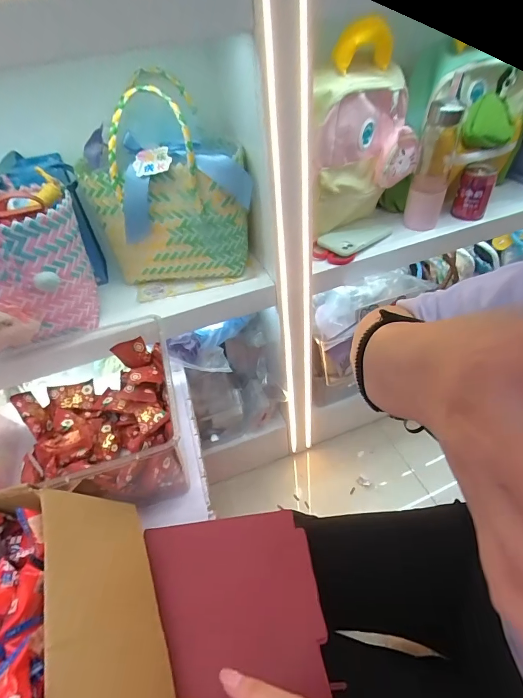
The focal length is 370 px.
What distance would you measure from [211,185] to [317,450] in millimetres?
801

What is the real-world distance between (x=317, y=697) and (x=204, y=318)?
1.705 ft

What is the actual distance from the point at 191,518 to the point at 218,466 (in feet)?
1.760

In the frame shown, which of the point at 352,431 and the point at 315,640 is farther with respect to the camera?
the point at 352,431

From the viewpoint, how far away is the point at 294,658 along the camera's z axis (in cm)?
35.6

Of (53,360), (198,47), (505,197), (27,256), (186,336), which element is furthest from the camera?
(505,197)

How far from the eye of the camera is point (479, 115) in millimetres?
661

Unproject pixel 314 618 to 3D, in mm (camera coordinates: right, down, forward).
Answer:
(54, 274, 379)

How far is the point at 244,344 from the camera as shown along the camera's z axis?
0.939 meters

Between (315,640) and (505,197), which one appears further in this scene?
(505,197)

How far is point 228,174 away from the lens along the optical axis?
572 millimetres

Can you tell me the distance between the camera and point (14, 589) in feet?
1.075

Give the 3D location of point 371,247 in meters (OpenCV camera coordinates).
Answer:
(0.211, -0.194, 0.715)

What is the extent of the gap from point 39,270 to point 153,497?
1.183ft

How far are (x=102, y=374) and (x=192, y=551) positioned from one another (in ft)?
1.380

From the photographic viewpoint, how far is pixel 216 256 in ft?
2.177

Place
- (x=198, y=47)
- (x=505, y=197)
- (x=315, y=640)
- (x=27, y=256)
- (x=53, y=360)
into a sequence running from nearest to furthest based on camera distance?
1. (x=315, y=640)
2. (x=198, y=47)
3. (x=27, y=256)
4. (x=53, y=360)
5. (x=505, y=197)

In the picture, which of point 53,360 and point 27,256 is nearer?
point 27,256

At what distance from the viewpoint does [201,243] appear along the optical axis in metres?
0.642

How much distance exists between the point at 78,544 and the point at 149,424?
0.209 m

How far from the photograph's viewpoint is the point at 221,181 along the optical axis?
22.84 inches

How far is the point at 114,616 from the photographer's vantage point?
1.104ft

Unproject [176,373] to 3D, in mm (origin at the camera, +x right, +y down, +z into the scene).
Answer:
(-164, 46, 715)
